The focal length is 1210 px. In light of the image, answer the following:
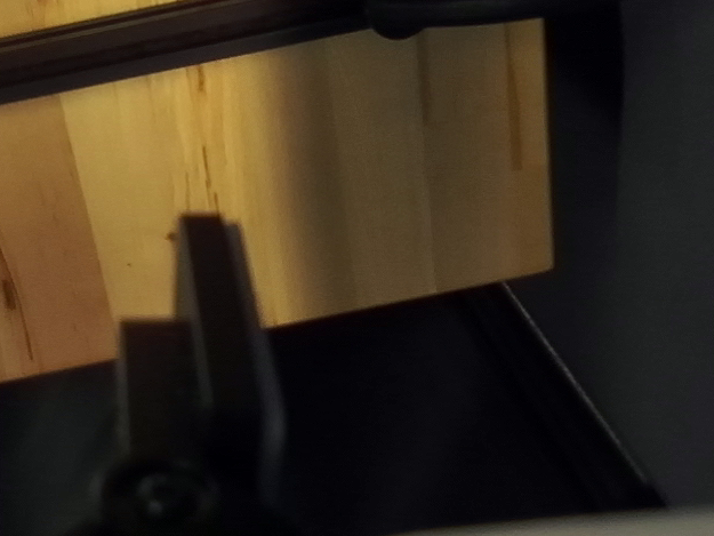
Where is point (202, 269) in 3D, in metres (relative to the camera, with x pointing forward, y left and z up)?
(0.128, 0.016, 0.000)

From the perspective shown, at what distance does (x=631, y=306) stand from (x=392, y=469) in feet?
0.590

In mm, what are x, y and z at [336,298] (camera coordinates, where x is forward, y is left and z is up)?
(540, 10, -13)

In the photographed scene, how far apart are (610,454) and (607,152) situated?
178 mm

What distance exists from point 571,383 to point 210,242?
2.152 ft

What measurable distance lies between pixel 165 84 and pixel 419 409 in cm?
38.3

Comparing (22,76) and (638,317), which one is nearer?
(22,76)

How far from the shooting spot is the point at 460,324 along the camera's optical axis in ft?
2.873

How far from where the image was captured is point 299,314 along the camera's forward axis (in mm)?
539

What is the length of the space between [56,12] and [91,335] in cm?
14.5

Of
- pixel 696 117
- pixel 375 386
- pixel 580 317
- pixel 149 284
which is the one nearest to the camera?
pixel 149 284

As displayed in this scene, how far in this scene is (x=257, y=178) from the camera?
0.504 metres

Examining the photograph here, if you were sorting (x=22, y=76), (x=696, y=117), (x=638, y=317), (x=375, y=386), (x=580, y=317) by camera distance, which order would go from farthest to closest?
(x=375, y=386) > (x=580, y=317) > (x=638, y=317) > (x=696, y=117) > (x=22, y=76)

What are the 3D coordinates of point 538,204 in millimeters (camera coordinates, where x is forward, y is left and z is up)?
(538, -73, 27)

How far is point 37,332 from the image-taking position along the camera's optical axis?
51.3 cm

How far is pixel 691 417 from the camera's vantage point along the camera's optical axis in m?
0.627

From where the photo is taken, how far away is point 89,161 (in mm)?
482

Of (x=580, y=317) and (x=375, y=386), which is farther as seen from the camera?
(x=375, y=386)

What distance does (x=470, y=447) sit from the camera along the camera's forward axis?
30.52 inches

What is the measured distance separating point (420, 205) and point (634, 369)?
0.673 feet

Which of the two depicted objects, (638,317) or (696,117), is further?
(638,317)

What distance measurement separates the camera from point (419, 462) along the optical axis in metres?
0.763

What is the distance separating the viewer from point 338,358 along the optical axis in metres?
0.843
